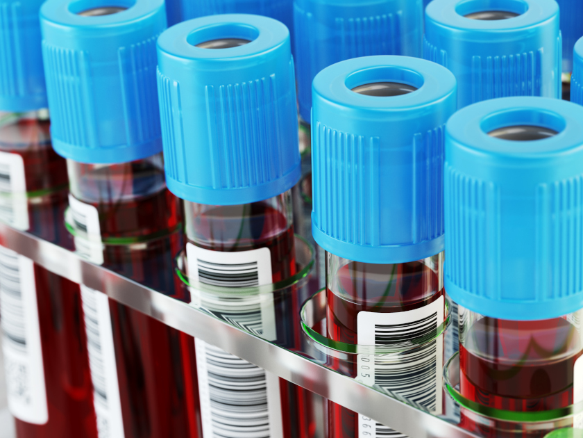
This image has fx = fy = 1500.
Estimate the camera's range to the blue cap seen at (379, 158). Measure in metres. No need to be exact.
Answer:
That's 0.18 metres.
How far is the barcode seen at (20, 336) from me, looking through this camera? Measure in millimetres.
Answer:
Maybe 240 millimetres.
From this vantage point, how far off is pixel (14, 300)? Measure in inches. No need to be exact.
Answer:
About 9 inches from the camera.
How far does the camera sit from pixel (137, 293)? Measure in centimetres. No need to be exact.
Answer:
About 21 centimetres from the camera.
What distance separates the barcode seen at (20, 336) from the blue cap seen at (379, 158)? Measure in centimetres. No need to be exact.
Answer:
Close to 8 centimetres.
